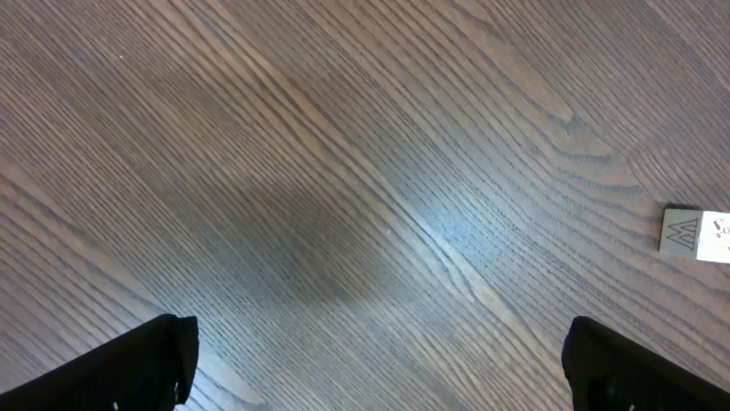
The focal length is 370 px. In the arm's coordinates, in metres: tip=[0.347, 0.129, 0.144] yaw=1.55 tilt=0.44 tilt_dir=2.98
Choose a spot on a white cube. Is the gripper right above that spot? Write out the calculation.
White cube: pixel (696, 233)
Going straight down, the gripper lands at: (349, 253)
Offset right in the image ≈ 0.215 m
Offset up in the image ≈ 0.015 m
Image right, in the arm's axes = (cos(yaw), sin(yaw)) = (cos(1.55), sin(1.55)) = (0.021, 1.000)
Image up, in the arm's axes = (-sin(yaw), cos(yaw)) = (-1.000, 0.021)
Move = offset right * image right + offset up * image up = 0.215 * (0.021, 1.000) + 0.015 * (-1.000, 0.021) = (-0.010, 0.215) m
Goal = tip + move = (0.347, 0.129) + (-0.010, 0.215) = (0.337, 0.344) m
Length of the move = sqrt((-0.010)^2 + 0.215^2) = 0.215 m
Lined up (within 0.02 m)? 0.215 >= 0.02, so no
